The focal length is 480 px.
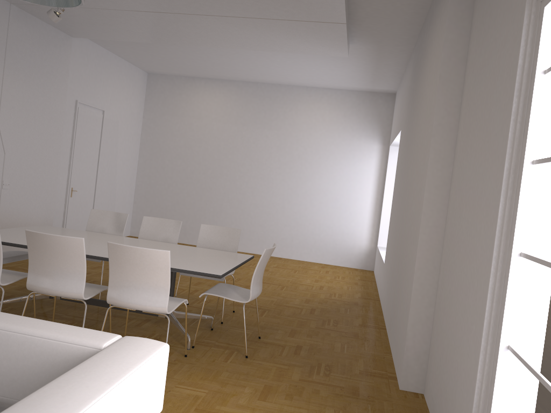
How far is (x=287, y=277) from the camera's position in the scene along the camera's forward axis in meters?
7.68

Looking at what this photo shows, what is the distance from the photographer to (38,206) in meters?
6.94

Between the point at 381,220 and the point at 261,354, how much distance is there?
5.55m

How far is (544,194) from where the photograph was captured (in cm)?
192

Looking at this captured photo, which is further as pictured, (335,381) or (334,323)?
(334,323)

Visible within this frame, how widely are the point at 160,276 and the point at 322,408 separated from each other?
144cm

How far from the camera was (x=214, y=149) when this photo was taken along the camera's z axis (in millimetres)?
9928

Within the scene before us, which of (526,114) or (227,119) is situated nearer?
(526,114)

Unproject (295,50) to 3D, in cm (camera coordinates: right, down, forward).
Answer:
(28, -200, 651)

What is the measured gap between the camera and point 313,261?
31.5 feet

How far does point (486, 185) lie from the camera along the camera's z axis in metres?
2.63

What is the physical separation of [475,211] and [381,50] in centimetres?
443

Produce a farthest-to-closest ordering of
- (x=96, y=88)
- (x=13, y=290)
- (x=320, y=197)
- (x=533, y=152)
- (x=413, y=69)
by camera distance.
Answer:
(x=320, y=197) → (x=96, y=88) → (x=413, y=69) → (x=13, y=290) → (x=533, y=152)

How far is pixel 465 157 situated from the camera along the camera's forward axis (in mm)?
3227

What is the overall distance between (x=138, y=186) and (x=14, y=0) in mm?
4913

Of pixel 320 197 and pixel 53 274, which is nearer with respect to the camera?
pixel 53 274

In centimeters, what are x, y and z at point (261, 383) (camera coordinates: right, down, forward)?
(-11, 138, 352)

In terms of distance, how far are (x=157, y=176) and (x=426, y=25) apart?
6702 millimetres

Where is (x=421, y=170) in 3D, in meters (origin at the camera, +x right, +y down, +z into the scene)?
(1.24, -0.22, 4.05)

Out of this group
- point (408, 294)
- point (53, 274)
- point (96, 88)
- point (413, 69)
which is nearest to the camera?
point (53, 274)

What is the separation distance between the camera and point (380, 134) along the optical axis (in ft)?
30.7

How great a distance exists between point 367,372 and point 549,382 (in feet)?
8.11

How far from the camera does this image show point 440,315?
3418 millimetres
